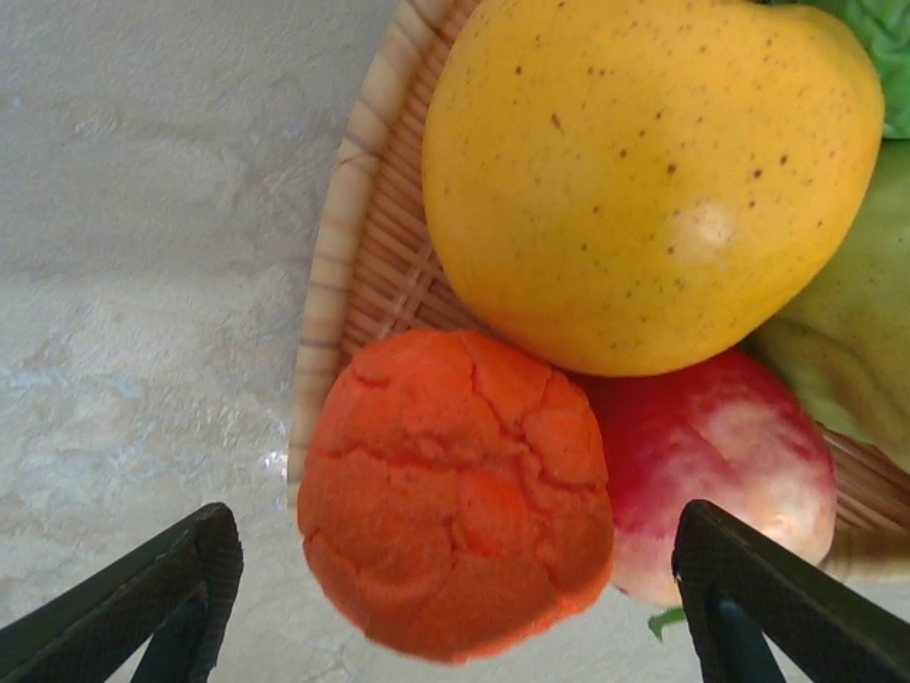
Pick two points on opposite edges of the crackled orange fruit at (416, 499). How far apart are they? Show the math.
Actual span ≈ 5.9 cm
Opposite edges: (299, 523), (606, 462)
Span in the image = √((606 - 299)² + (523 - 462)²) = 313 px
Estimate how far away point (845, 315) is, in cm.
10.7
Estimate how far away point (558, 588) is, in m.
0.092
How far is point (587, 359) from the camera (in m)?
0.099
